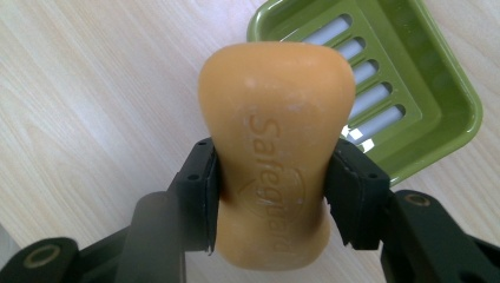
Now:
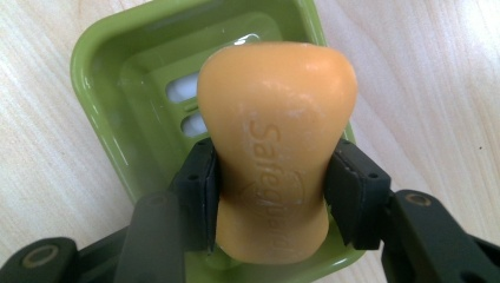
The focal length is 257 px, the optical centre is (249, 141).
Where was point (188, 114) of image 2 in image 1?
hidden
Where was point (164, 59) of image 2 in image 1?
[289, 29]
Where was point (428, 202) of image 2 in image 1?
on the gripper
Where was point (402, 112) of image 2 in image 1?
[484, 29]
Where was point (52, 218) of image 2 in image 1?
hidden
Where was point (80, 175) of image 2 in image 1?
hidden
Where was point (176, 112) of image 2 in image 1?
hidden
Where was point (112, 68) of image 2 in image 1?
[265, 37]
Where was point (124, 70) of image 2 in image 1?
[269, 39]
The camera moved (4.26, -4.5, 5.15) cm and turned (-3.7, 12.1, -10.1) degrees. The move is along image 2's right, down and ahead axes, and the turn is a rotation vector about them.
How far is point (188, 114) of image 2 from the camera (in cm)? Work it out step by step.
Same point in image 1: hidden, so can't triangulate
Depth by eye ≈ 12.1 cm
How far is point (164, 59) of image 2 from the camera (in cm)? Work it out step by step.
Same point in image 1: (289, 29)
Lens distortion: small
Without the rotation = (289, 29) rotated by (3.7, -12.1, 10.1) degrees = (256, 15)
Shift in x = 256 - 164 = 92 px
Pixels from centre = 256 - 249 = 7 px
Depth = (focal length × move right - pixels from centre × move ahead) / shift = (257 × 4.26 - 7 × 5.15) / 92 = (1094.82 - 36.05) / 92 = 1058.77 / 92 = 11.5 cm
